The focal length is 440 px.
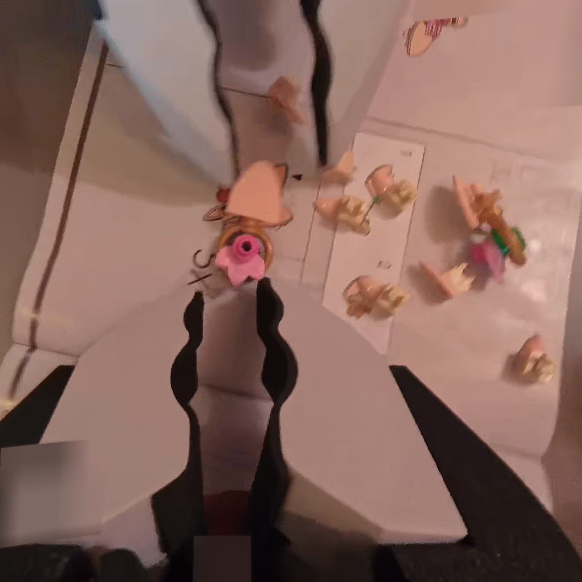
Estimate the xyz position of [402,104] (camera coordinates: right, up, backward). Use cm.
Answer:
(3.6, 6.3, -16.4)

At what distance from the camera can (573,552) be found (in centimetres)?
6.4

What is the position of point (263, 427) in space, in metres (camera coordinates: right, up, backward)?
(-0.010, -0.045, -0.141)

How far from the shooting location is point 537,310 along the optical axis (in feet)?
0.521

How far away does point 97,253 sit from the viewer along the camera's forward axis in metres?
0.143

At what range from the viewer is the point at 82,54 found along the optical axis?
0.154 metres

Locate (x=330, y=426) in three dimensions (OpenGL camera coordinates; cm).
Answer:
(0.7, -2.5, -8.0)

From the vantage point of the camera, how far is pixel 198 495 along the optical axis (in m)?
0.075

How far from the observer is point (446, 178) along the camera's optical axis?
0.162 metres

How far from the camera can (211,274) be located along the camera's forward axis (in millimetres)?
147

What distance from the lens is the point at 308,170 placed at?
0.157 metres

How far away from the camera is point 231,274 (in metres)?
0.139
